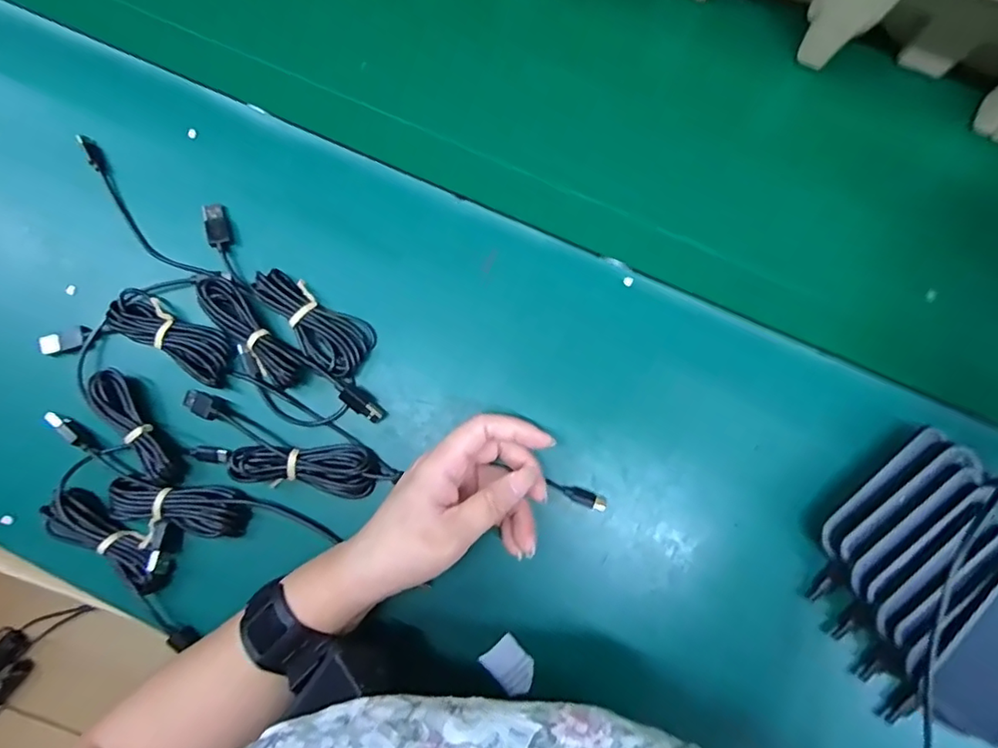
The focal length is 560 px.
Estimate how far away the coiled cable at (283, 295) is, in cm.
38.5
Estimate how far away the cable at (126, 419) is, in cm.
37.2
